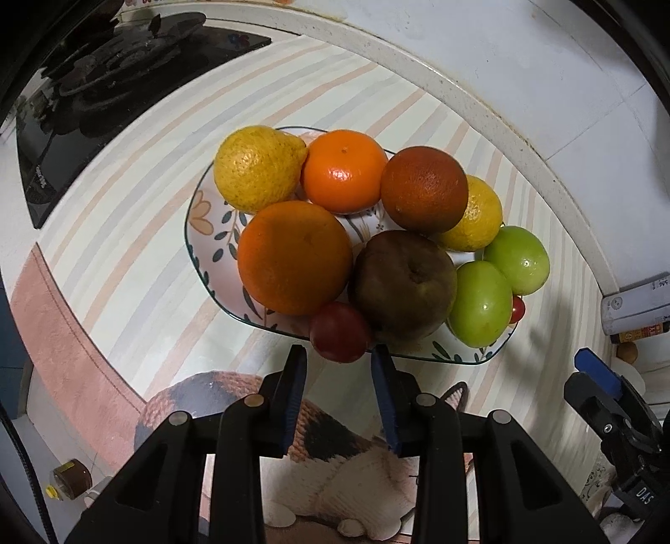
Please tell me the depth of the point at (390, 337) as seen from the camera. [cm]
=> ~13.0 centimeters
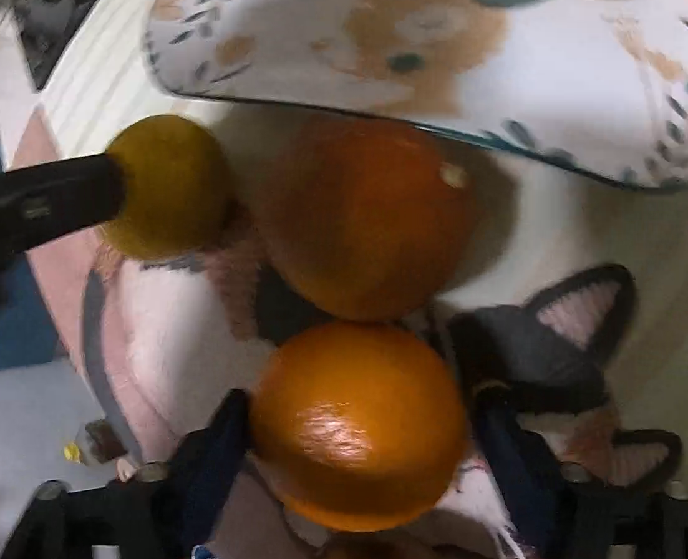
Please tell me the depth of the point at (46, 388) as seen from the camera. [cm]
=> ~125.8 centimeters
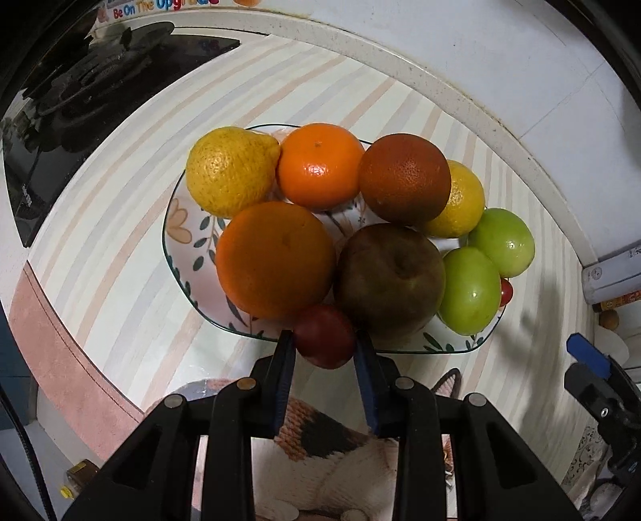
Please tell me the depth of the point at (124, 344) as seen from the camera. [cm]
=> ~13.0 centimeters
